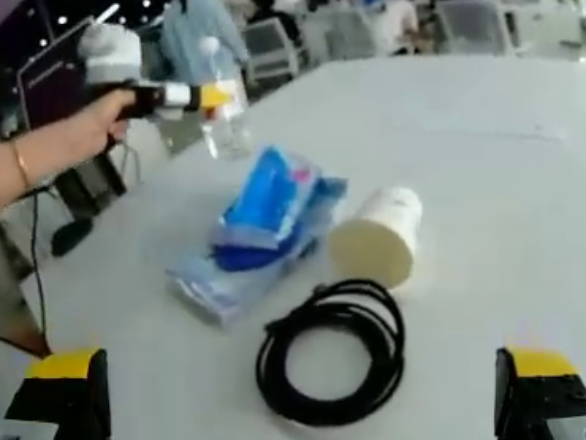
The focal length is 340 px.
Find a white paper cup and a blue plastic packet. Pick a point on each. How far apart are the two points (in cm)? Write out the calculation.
White paper cup: pixel (374, 236), depth: about 24.5 cm
Blue plastic packet: pixel (257, 227), depth: about 34.2 cm
Gap in the image plane: about 9.8 cm
Depth gap = 34.2 - 24.5 = 9.7 cm
Distance = sqrt(gap in the image plane^2 + depth gap^2) = sqrt(9.8^2 + 9.7^2) = 13.8 cm
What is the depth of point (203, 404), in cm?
22.0
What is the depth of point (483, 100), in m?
0.55
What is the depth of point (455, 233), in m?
0.30
